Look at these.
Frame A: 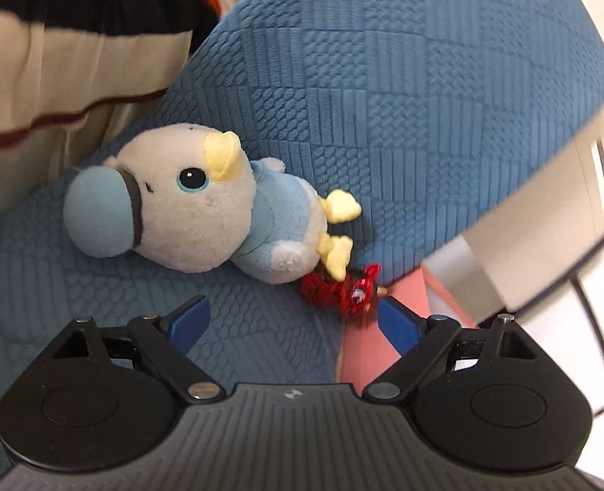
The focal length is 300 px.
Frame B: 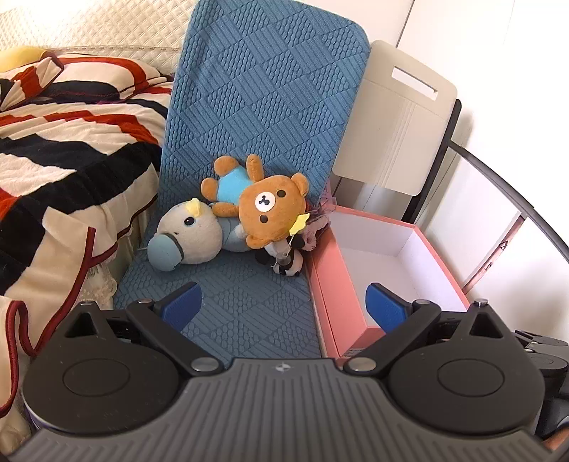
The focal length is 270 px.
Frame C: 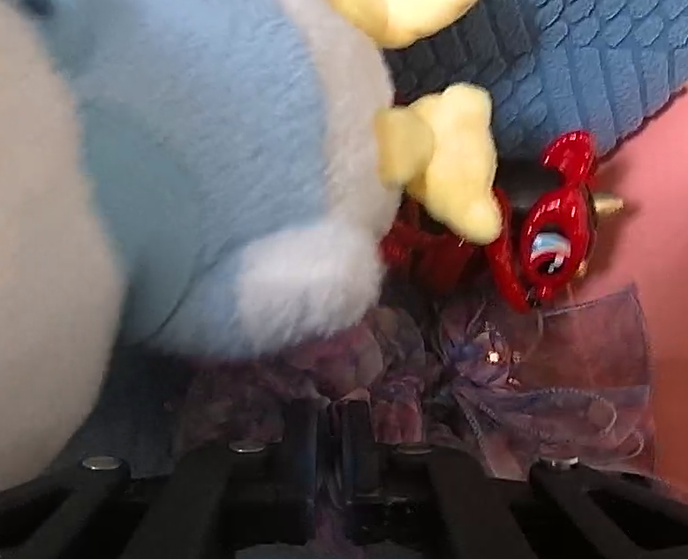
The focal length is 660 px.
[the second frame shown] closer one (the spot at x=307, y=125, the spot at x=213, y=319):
the spot at x=213, y=319
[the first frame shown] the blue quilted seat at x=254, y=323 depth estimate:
30 centimetres
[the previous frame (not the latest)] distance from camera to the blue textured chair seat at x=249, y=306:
46 centimetres
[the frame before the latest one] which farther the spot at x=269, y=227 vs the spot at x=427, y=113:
the spot at x=427, y=113
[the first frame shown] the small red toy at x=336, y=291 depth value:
34 centimetres
